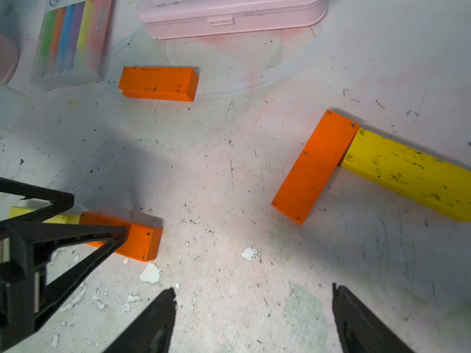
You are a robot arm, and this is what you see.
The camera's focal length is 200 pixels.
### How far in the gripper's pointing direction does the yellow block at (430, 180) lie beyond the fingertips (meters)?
Roughly 0.064 meters.

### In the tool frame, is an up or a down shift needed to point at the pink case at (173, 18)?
To aim directly at the pink case at (173, 18), the end effector must shift, in its own frame, up.

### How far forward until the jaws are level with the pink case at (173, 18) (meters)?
About 0.192 meters.

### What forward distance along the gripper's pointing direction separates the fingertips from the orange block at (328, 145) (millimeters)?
93 millimeters.

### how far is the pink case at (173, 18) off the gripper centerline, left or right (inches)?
Just about 3.2 inches to the left.

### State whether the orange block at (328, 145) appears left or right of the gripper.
Hmm, right.

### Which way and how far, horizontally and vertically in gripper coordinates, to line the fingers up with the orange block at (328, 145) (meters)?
The sideways and vertical offset from the gripper's axis to the orange block at (328, 145) is 0.062 meters to the right and 0.042 meters up.

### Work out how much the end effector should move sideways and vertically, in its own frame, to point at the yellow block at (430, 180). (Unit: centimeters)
Shift 12.6 centimeters to the right and 2.7 centimeters up.

